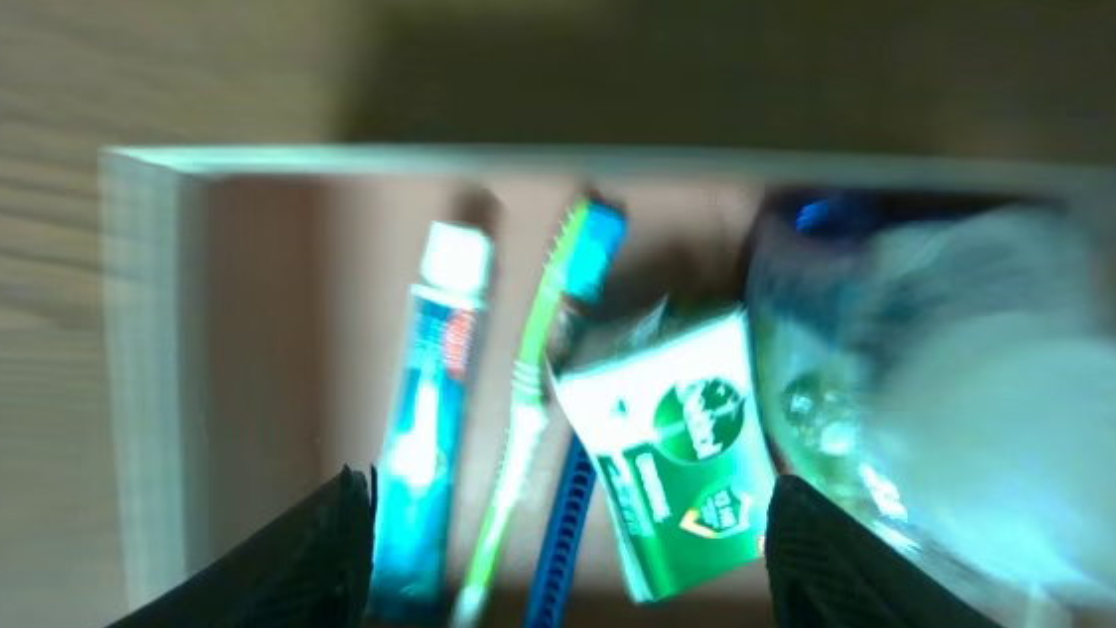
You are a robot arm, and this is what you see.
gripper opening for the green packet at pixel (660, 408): 0.052 m
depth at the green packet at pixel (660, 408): 0.193 m
